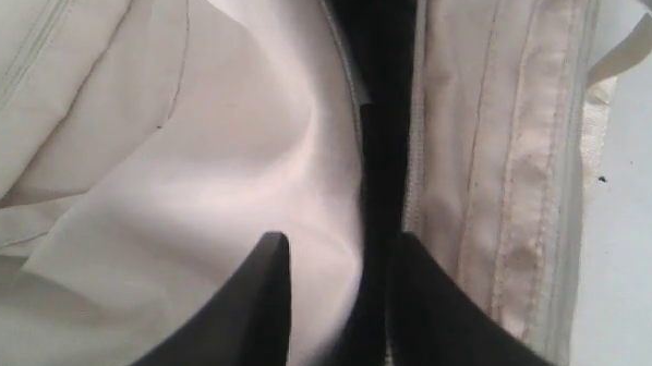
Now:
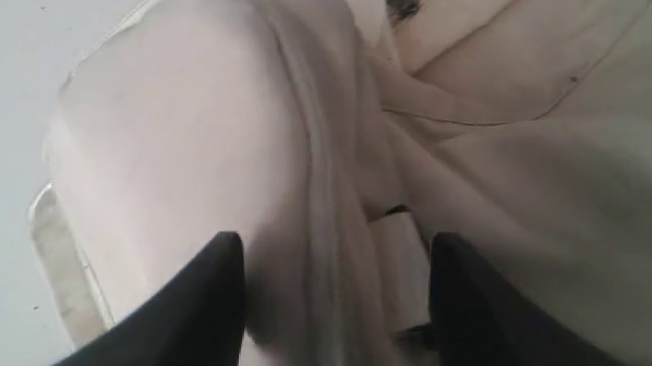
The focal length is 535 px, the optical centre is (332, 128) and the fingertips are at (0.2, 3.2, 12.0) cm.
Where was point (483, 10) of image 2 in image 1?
[56, 104]
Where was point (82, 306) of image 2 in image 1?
out of view
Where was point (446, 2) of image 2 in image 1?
[16, 111]
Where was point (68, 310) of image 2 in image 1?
out of view
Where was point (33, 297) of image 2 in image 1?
out of view
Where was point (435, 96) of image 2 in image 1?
[8, 219]
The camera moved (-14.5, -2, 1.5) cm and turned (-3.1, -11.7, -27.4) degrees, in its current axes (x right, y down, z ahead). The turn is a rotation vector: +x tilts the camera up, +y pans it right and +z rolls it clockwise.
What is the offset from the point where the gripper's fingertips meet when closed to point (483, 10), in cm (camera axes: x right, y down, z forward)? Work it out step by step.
Same point in image 1: (56, 104)
Lens distortion: small
Without the rotation = (56, 104) rotated by (3.1, 11.7, 27.4) degrees = (222, -13)
Disparity in x = 222 - 483 = -261 px
Pixels from centre = 222 - 332 = -110 px
Depth = (focal length * move right - pixels from centre * move ahead) / disparity = (535 * (-14.5) - (-110) * 1.5) / (-261) = (-7757.5 - (-165)) / (-261) = -7592.5 / (-261) = 29.1 cm
Right of the camera = (x - centre x) * depth / focal length = (483 - 332) * 29.1 / 535 = 8.2 cm
Down from the camera = (y - centre y) * depth / focal length = (10 - 128) * 29.1 / 535 = -6.4 cm
From the fingertips = (right, down, depth) - fingertips = (8.2, -6.4, 29.1) - (0.2, 3.2, 12.0) = (8.0, -9.6, 17.1) cm
Between the fingers? no
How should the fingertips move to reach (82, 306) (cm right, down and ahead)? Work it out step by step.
Same point in image 1: out of view, so can't triangulate
Depth by eye ~ 30.5 cm
Right of the camera ~ -14.0 cm
Down from the camera ~ 10.0 cm
From the fingertips = (right, down, depth) - fingertips = (-14.0, 10.0, 30.5) - (0.2, 3.2, 12.0) = (-14.2, 6.8, 18.5) cm
Between the fingers? no
